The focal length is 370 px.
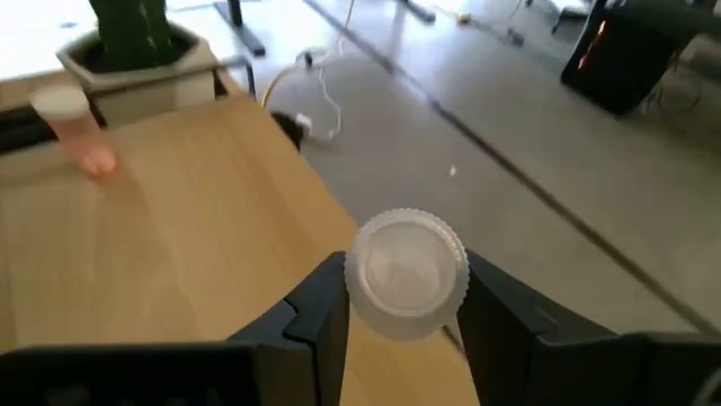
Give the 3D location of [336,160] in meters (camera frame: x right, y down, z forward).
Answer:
(-0.150, -0.200, 1.747)

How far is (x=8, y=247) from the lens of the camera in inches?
8.68

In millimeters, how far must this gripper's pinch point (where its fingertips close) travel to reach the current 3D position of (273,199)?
177

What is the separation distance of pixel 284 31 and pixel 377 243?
8.735ft

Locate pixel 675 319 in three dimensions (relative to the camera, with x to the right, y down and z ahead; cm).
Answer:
(119.3, 45.4, 140.4)

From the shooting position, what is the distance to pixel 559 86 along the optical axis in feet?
7.978

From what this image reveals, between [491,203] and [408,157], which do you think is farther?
[408,157]

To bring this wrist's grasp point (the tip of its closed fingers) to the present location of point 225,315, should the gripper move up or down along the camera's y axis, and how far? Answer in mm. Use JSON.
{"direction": "down", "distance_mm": 46}

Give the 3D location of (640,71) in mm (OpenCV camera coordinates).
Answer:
(1595, -767, 2117)

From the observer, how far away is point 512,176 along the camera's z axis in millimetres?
1818

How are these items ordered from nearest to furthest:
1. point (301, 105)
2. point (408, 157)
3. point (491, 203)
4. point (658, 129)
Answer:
point (491, 203), point (408, 157), point (301, 105), point (658, 129)

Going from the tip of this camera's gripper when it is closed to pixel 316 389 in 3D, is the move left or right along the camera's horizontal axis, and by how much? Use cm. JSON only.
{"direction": "left", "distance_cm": 2.0}

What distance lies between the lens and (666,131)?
2.236m

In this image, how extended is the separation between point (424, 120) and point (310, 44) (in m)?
0.947

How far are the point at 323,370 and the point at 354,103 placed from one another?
6.761ft

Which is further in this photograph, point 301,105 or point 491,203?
point 301,105

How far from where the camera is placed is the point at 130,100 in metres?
0.320

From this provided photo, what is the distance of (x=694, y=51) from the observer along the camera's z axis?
2.414 metres

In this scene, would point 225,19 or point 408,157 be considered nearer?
point 408,157

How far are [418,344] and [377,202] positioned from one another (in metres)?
1.403

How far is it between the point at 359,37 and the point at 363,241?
2688 millimetres

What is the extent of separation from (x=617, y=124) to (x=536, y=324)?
2.676 metres

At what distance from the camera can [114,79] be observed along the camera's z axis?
1.146 ft

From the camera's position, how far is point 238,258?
9.13 inches

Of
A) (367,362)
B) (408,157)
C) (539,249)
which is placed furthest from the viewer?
(408,157)

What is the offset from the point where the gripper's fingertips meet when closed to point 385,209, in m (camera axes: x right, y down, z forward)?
(0.068, 0.009, 1.485)

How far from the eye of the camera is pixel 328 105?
200.0cm
